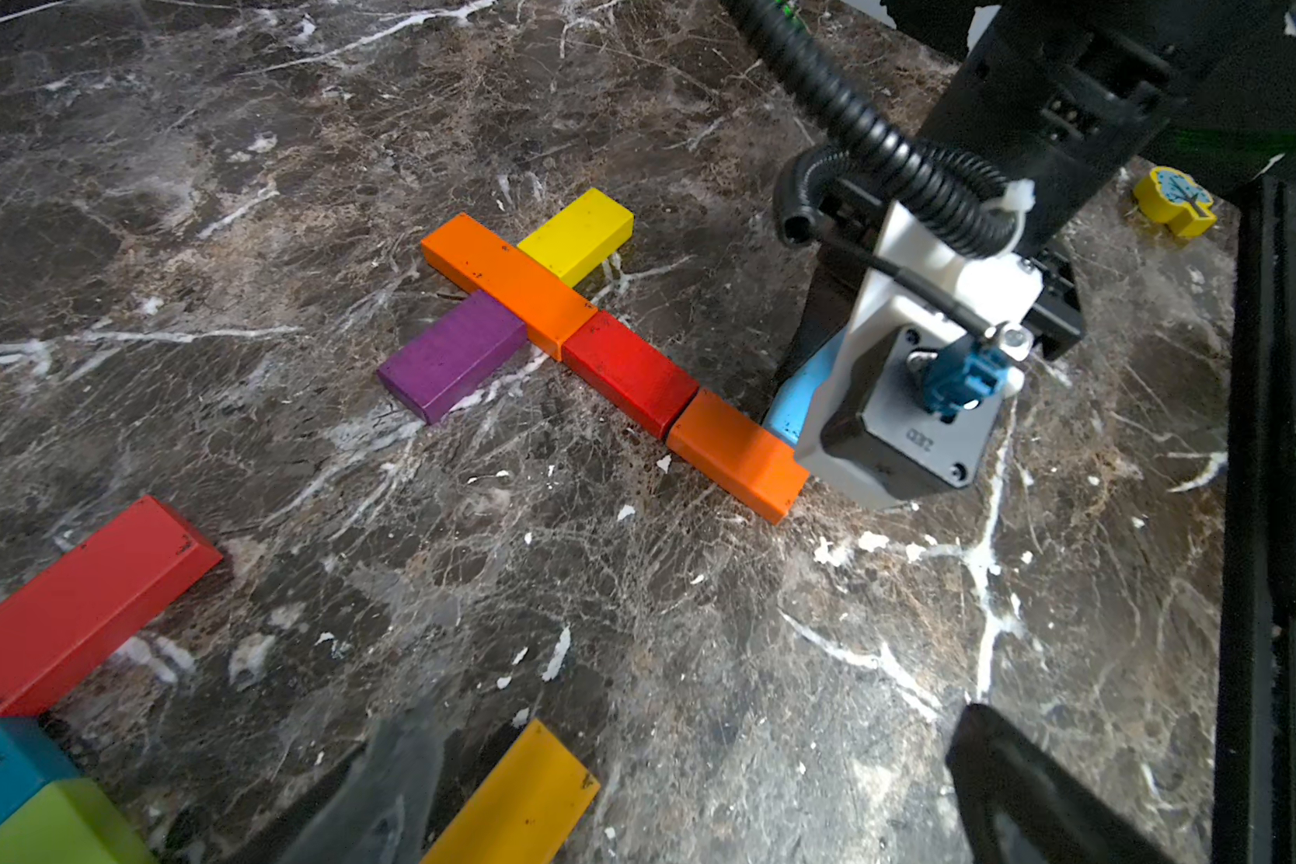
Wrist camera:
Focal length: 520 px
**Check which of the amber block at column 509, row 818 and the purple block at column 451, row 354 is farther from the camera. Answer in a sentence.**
The farther one is the purple block.

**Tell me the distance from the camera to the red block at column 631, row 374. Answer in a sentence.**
The depth is 9.5 inches.

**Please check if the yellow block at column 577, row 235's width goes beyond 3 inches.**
Nope.

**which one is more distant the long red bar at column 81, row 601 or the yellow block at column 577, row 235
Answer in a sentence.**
The yellow block is farther.

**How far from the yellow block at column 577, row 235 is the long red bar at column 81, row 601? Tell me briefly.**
8.9 inches

